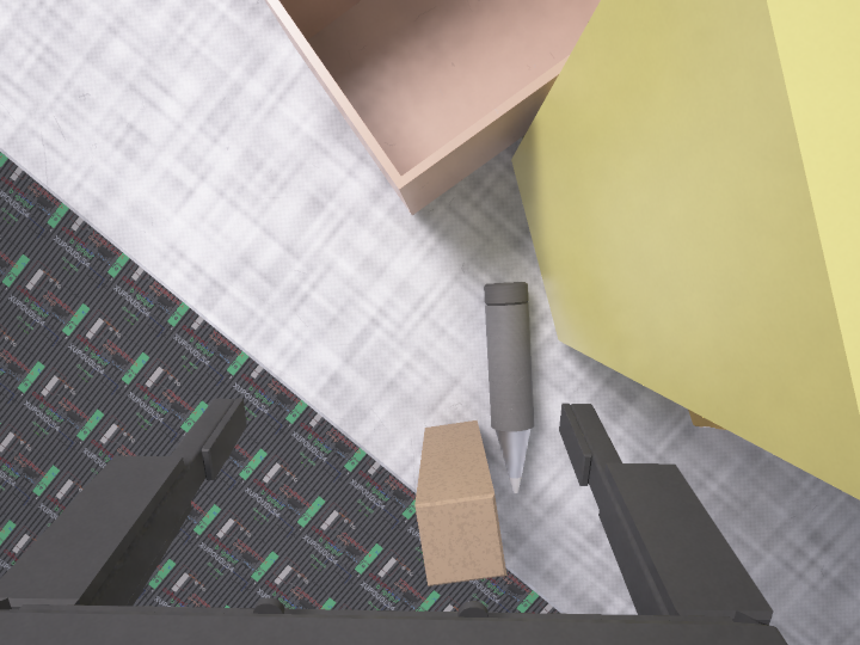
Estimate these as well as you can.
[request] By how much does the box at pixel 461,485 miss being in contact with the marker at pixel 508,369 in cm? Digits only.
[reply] 0.5
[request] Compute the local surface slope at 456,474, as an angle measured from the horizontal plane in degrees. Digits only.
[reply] 90
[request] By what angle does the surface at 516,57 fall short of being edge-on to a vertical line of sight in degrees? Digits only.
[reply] 90
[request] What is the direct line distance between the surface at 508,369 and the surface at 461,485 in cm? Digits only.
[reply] 6.5
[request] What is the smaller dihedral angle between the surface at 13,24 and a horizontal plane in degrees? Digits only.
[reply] 0
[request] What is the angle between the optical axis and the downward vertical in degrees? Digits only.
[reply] 5
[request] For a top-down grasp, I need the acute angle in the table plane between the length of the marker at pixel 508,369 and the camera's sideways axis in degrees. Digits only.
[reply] 87
